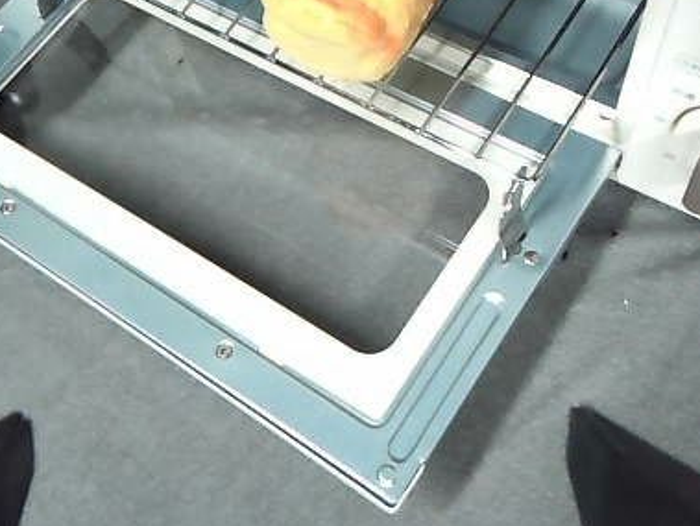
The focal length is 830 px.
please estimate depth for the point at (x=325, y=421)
31.1 cm
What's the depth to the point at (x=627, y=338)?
34.5 cm
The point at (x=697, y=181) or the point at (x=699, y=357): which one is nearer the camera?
the point at (x=697, y=181)
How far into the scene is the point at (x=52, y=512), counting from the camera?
34.0 cm
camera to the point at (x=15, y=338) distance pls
37.5 cm
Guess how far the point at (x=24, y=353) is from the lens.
37.2 cm
